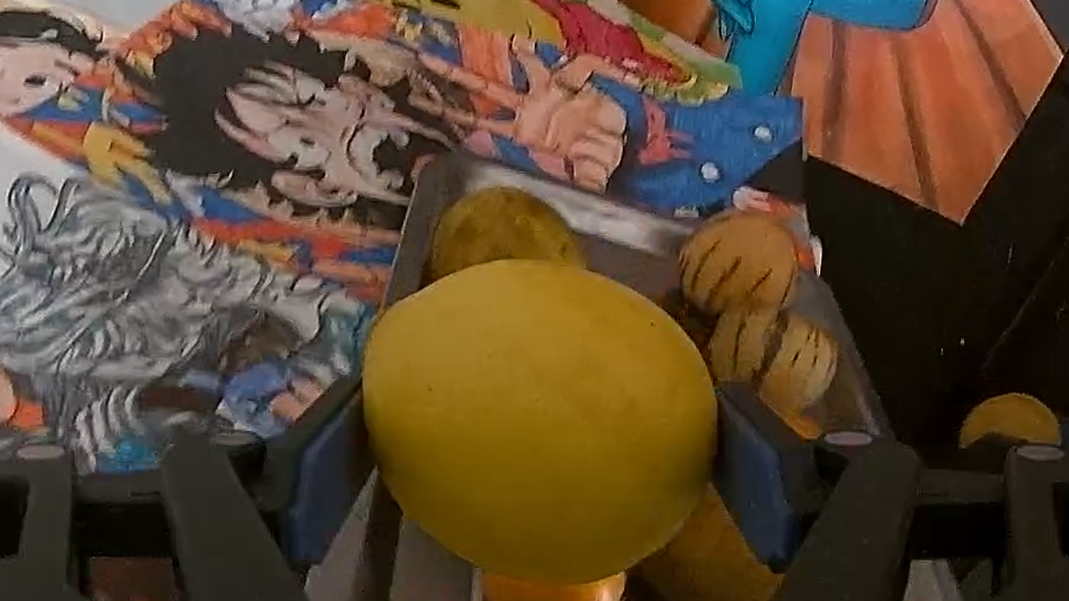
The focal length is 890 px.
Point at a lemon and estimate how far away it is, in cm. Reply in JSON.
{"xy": [538, 417], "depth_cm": 12.3}
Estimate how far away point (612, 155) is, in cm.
48.3
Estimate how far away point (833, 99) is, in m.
0.95
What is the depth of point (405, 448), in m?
0.13
